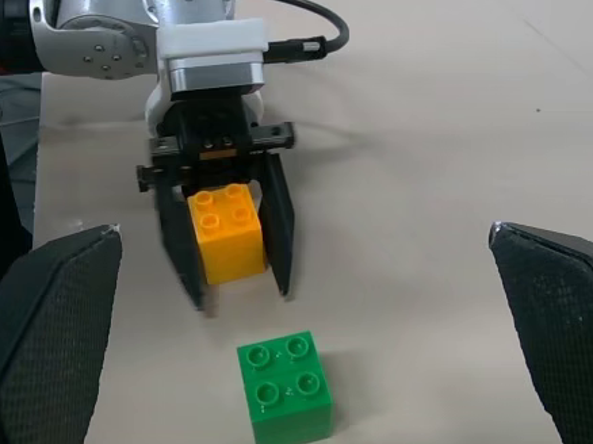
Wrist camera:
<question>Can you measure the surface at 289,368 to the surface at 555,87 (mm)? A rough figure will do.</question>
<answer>282 mm</answer>
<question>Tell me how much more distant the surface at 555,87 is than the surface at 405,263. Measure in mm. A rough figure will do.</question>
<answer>87 mm</answer>
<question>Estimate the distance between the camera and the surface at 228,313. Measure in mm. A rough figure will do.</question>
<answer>263 mm</answer>
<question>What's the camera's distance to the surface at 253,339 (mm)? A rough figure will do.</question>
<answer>252 mm</answer>
